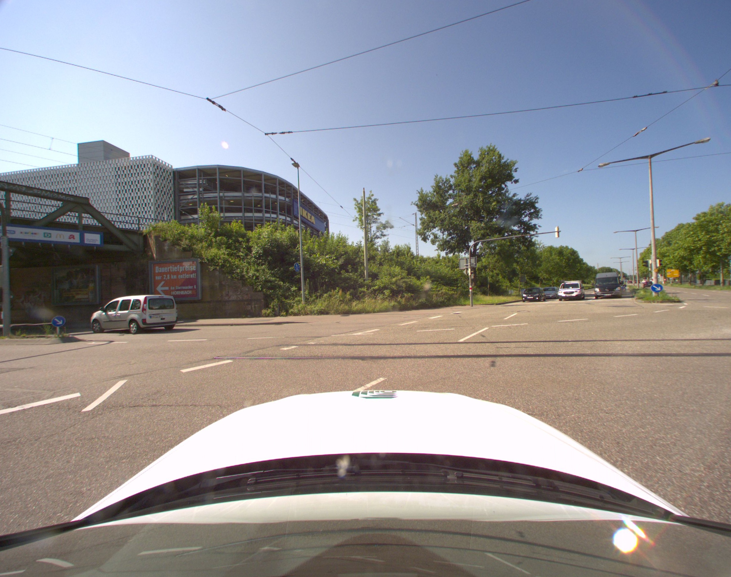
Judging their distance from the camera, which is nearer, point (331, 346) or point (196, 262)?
point (331, 346)

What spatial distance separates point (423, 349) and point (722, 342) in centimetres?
666

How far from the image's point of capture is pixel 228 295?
18.7 metres

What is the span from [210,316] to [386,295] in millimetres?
12438

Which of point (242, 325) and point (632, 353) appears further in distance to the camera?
point (242, 325)

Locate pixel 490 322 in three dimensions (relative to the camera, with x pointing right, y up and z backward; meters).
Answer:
(5.00, -1.47, -11.42)

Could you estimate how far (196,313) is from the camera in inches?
743

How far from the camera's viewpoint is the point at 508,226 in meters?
40.3

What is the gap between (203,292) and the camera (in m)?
18.9

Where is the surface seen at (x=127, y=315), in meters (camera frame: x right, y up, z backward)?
(-11.42, -1.34, -12.85)

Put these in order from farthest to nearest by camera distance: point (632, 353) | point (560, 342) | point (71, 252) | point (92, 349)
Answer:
point (71, 252) > point (92, 349) > point (560, 342) > point (632, 353)

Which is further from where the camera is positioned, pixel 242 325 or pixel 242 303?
pixel 242 303

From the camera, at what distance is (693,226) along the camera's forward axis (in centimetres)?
4213

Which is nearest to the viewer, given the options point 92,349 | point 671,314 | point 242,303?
point 92,349

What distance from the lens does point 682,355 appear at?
5.23 m

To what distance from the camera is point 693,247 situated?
42092 millimetres

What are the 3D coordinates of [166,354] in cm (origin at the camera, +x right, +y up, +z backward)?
(-564, -184, -755)

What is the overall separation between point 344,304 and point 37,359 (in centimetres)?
1377

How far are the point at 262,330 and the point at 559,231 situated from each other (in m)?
22.8

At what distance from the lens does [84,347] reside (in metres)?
9.50

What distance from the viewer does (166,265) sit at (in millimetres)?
19038

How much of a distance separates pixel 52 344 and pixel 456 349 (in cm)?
1467

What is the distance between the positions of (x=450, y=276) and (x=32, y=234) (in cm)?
3368
